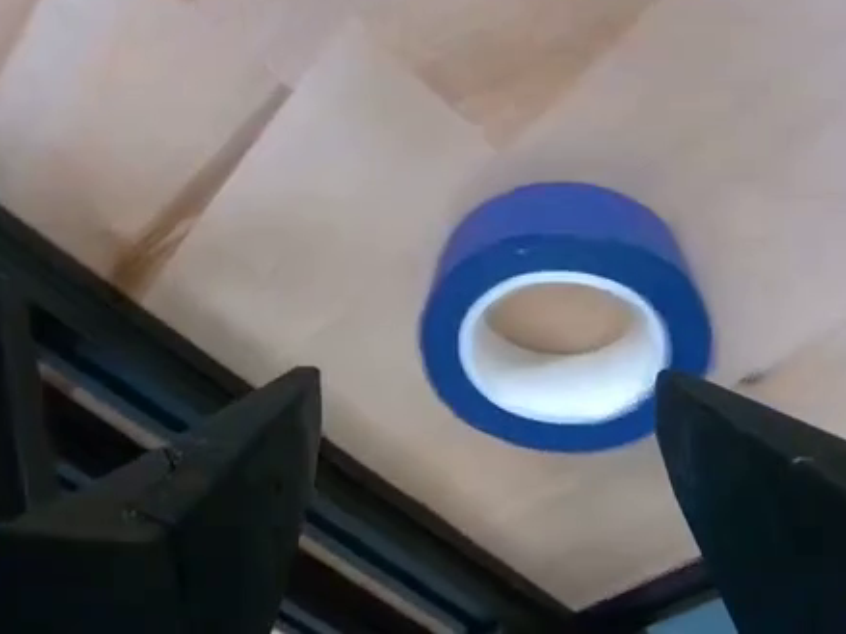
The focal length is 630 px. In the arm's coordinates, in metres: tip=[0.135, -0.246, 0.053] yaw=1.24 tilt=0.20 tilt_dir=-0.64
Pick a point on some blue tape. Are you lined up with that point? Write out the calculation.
Blue tape: pixel (565, 317)
Going straight down, the gripper lands at: (482, 304)
Gap right in the picture ≈ 0.023 m
Gap up in the picture ≈ -0.020 m
Picture right, in the arm's axes = (cos(yaw), sin(yaw)) = (cos(1.24), sin(1.24)) = (0.325, 0.946)
Picture up, in the arm's axes = (-sin(yaw), cos(yaw)) = (-0.946, 0.325)
Move = gap right · picture right + gap up · picture up = 0.023 · (0.325, 0.946) + (-0.020) · (-0.946, 0.325) = (0.026, 0.015) m
Goal = tip + move = (0.135, -0.246) + (0.026, 0.015) = (0.161, -0.231) m
Distance to move = √(0.026² + 0.015²) = 0.030 m
Lined up (within 0.02 m)? 0.030 ≥ 0.02, so no
